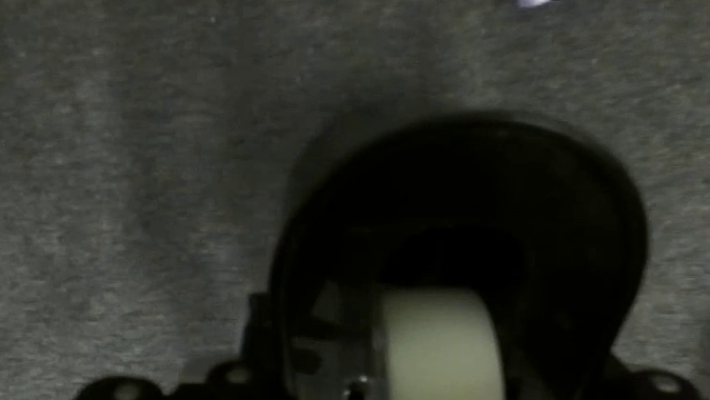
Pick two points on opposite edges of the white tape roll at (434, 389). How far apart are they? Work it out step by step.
Physical span ≈ 2.2 cm
Edge pixels: (389, 389), (505, 390)
Apparent span = sqrt((505 - 389)^2 + (390 - 389)^2) = 116 px
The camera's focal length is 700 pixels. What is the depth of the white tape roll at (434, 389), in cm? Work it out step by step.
Depth = focal length * physical span / apparent span = 700 * 2.2 / 116 = 13.3 cm
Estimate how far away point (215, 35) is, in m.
0.180
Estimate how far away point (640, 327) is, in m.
0.218
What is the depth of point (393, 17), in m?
0.179
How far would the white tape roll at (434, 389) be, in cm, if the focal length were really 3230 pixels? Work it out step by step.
Depth = focal length * physical span / apparent span = 3230 * 2.2 / 116 = 61.3 cm
